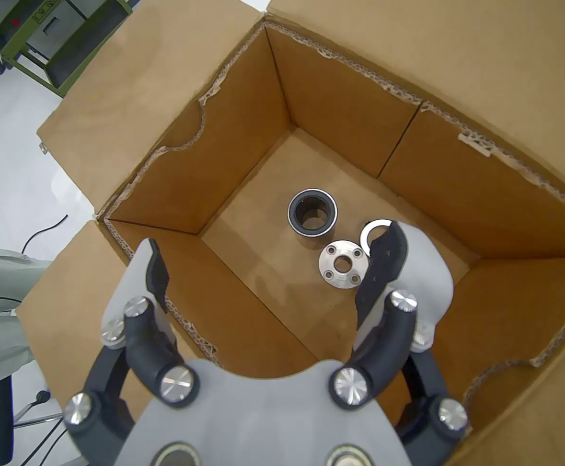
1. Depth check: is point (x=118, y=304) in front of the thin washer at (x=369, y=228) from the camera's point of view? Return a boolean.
true
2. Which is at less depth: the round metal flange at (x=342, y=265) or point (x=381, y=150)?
point (x=381, y=150)
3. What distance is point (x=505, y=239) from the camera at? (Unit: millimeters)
194
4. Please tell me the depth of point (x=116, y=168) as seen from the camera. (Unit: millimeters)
192
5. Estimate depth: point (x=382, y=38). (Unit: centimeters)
14.5
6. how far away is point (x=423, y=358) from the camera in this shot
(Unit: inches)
3.0
